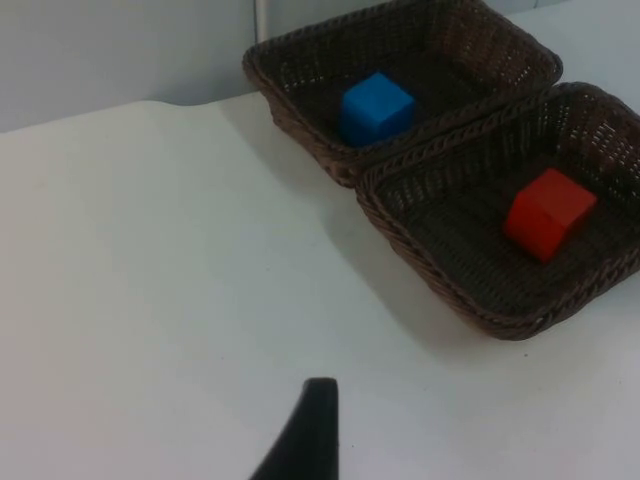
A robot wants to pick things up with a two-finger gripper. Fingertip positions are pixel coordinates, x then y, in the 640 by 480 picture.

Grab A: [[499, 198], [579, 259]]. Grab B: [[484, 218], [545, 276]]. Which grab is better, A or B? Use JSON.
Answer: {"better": "A", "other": "misses"}

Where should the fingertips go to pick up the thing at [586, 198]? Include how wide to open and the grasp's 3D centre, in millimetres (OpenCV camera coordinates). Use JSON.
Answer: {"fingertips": [[507, 194], [587, 248]], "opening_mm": 82, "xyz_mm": [193, -26, 537]}

